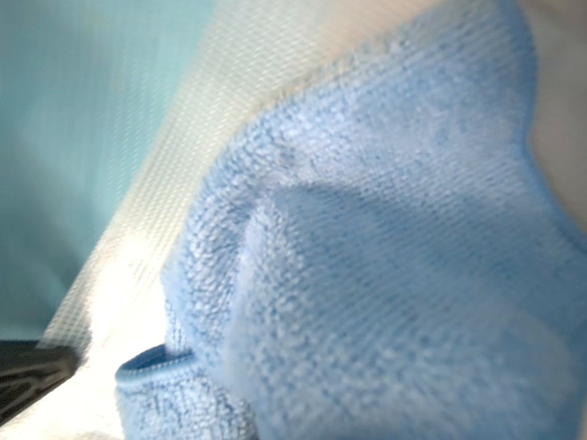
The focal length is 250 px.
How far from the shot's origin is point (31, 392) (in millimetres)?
91

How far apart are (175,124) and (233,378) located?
8.8 centimetres

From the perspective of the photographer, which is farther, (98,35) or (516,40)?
(98,35)

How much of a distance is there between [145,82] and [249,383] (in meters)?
0.110

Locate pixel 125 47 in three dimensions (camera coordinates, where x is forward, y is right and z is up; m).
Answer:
(0.099, -0.065, 0.063)

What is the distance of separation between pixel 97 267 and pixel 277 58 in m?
0.105

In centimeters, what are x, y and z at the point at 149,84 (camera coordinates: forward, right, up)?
(9.8, -5.6, 4.9)

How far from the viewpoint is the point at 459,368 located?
0.244ft

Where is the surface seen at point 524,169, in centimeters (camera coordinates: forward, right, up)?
(7.9, 7.5, 1.5)

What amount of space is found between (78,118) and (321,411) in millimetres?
139

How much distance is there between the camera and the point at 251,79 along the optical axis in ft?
0.285

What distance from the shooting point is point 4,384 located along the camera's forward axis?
0.289ft

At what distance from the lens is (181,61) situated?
3.71 inches

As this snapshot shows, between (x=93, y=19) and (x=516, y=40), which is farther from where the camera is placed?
(x=93, y=19)

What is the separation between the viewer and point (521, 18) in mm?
74

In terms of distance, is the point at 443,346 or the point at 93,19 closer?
the point at 443,346

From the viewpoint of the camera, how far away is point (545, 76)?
7.6 centimetres

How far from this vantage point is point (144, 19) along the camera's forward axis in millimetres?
96

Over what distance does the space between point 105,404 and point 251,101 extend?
0.132m

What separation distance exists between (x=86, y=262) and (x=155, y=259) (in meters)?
0.034

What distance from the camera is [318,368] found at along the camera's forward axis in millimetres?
78
